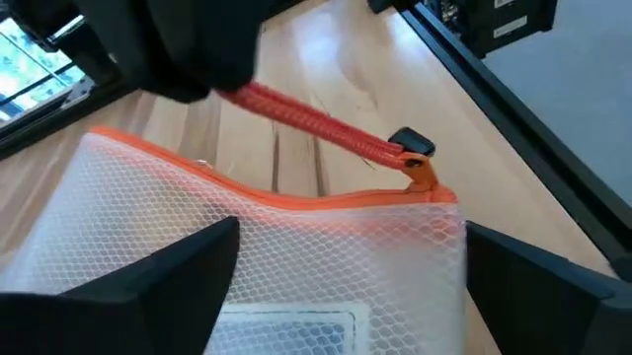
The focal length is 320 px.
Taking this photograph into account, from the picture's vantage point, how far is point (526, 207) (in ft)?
0.51

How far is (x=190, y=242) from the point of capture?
0.09 m

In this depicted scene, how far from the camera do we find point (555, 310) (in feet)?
0.22

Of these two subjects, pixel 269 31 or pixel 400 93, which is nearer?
pixel 400 93

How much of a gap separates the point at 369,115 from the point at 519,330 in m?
0.18

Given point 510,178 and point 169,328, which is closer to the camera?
point 169,328

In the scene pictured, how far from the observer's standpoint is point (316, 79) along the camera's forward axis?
0.936ft

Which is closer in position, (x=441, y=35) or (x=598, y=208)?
(x=598, y=208)

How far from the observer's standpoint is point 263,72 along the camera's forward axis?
1.084 feet

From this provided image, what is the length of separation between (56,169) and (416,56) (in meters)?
0.43

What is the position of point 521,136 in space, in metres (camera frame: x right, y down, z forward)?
(0.114, -0.025, 0.178)

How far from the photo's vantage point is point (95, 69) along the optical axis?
0.42 metres

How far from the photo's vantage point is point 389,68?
25.6cm

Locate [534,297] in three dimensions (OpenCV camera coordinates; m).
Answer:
(0.049, 0.026, 0.071)

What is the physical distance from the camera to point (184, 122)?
326 mm

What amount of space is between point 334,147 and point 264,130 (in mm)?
73

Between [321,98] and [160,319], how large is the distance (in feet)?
0.74

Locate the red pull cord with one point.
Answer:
(252, 97)
